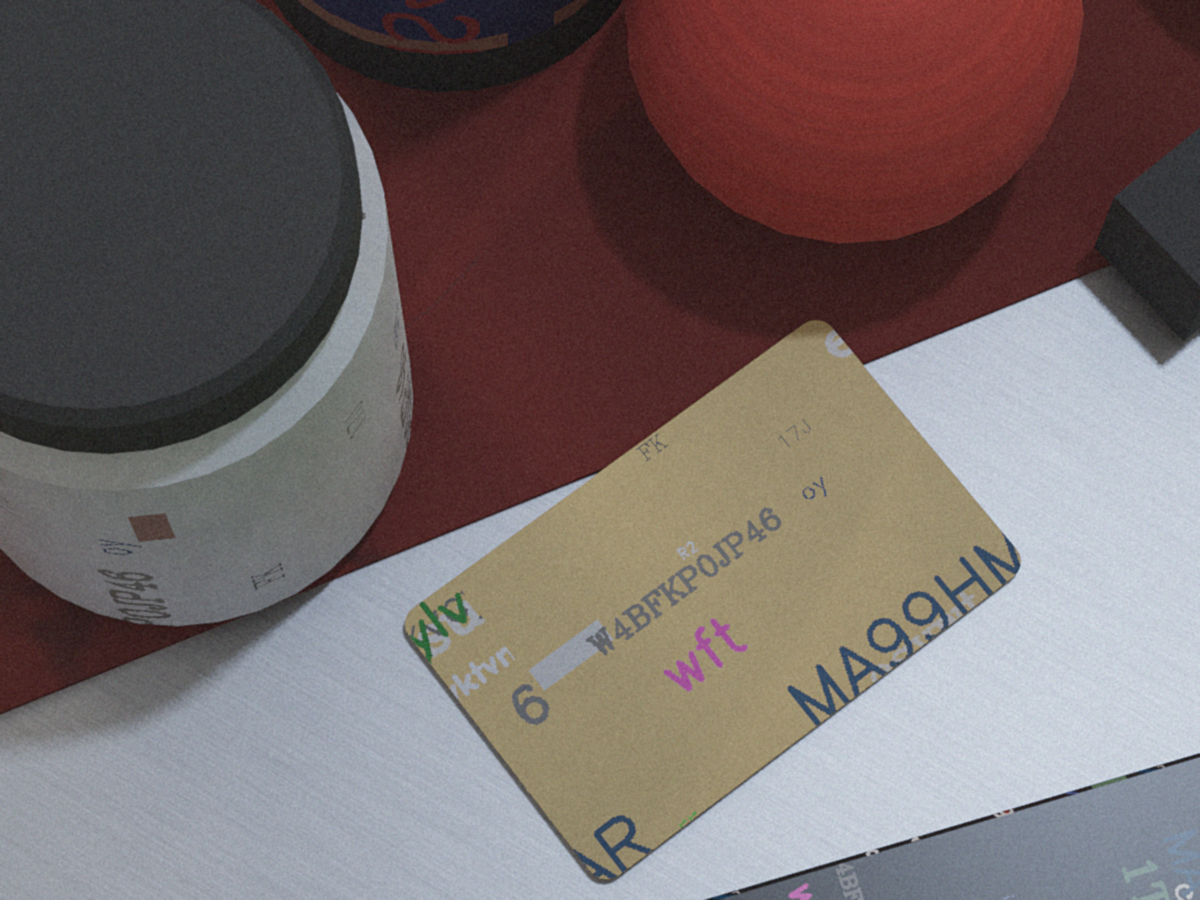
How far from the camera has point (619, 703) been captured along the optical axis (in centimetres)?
50.9

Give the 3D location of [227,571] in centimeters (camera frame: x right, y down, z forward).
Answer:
(-5.6, 1.8, 48.4)

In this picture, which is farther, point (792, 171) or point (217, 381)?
point (792, 171)

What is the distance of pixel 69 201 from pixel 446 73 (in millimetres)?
117

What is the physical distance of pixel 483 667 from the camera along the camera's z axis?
0.511 m

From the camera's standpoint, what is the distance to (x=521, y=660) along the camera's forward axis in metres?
0.511

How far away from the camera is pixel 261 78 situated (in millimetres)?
437

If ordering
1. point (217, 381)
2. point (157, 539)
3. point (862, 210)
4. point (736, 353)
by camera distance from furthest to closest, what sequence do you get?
point (736, 353) > point (862, 210) > point (157, 539) > point (217, 381)

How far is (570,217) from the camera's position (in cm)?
53.5

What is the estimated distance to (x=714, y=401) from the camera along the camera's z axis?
1.721 feet

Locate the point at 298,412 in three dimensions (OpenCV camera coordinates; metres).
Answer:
(-0.041, -0.005, 0.443)

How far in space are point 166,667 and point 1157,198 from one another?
0.572 feet

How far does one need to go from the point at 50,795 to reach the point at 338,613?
53 millimetres

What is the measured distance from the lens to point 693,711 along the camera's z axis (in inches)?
20.02

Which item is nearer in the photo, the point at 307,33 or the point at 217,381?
the point at 217,381

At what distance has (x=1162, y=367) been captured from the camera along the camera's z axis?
1.736 ft
